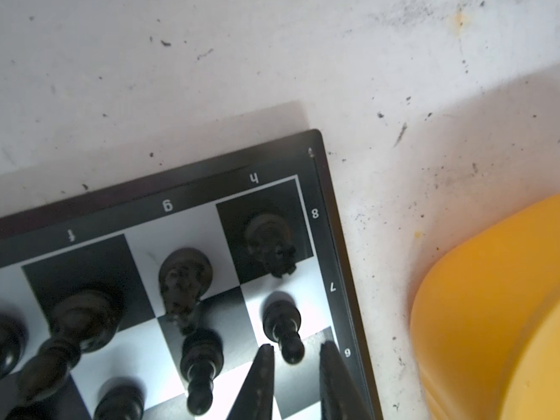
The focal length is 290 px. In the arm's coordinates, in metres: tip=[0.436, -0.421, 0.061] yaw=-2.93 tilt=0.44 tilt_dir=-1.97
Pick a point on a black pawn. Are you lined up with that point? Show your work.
Black pawn: at (282, 323)
Going straight down, the gripper lands at: (289, 344)
Offset right in the picture ≈ 0.000 m
Offset up in the picture ≈ 0.003 m
Picture right, in the arm's axes = (cos(yaw), sin(yaw)) = (cos(-2.93), sin(-2.93)) = (-0.978, -0.210)
Picture up, in the arm's axes = (-sin(yaw), cos(yaw)) = (0.210, -0.978)
Move = offset right · picture right + offset up · picture up = 0.000 · (-0.978, -0.210) + 0.003 · (0.210, -0.978) = (0.001, -0.003) m
Goal = tip + move = (0.436, -0.421) + (0.001, -0.003) = (0.437, -0.424) m
Distance to move = √(0.001² + (-0.003)²) = 0.003 m
Lined up (within 0.02 m)? 0.003 < 0.02, so yes
